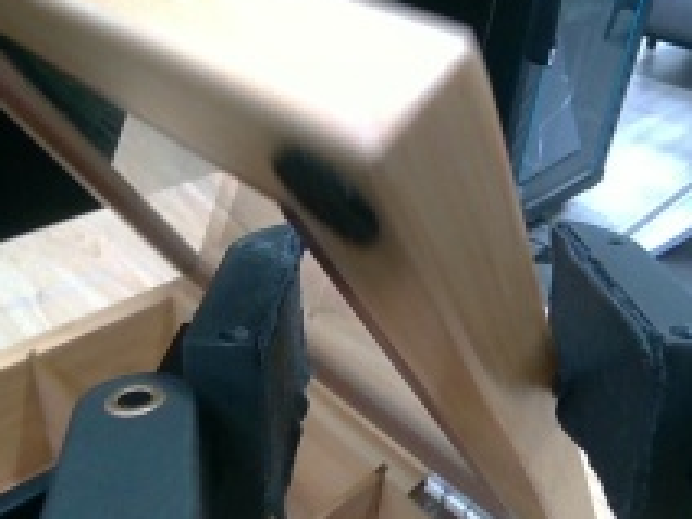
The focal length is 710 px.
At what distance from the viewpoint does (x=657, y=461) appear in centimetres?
7.5

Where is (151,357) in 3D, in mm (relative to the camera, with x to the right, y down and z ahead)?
(-94, 47, 351)

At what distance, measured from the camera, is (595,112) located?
1988 millimetres

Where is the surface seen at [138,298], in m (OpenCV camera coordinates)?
(-0.098, 0.018, 0.343)

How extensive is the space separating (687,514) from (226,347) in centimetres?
5.4

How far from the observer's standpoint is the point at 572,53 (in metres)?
1.766

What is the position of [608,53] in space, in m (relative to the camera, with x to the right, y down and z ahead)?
(0.720, -0.563, 1.896)

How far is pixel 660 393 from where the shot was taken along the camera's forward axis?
7.1 centimetres

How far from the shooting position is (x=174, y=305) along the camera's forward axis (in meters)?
0.348

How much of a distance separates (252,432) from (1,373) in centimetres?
25.8

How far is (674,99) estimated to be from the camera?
2888mm

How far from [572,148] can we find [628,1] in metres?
0.416

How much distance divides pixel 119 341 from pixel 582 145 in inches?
74.52

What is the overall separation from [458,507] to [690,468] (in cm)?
18.7

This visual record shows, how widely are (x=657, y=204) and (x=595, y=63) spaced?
1.632 ft

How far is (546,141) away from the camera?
1848 mm

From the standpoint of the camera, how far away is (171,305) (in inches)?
13.66

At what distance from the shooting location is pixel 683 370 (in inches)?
2.78
